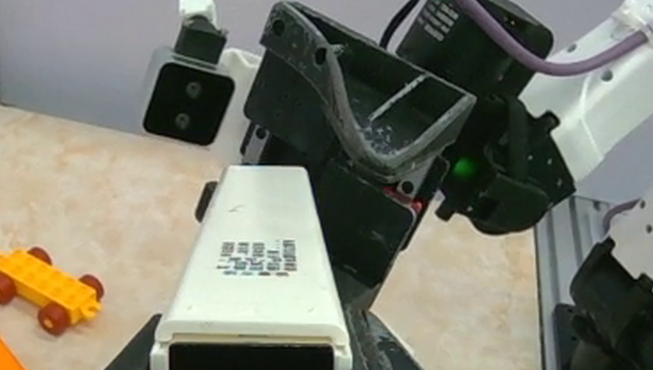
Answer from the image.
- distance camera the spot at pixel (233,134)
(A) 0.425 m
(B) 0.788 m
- A
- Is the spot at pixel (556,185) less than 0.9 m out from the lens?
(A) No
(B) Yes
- B
